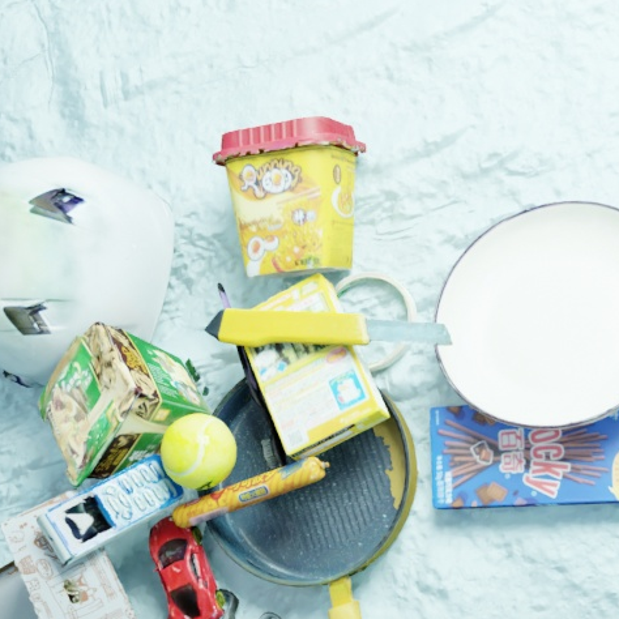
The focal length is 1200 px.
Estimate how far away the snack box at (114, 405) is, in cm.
107.5
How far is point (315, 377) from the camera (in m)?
0.990
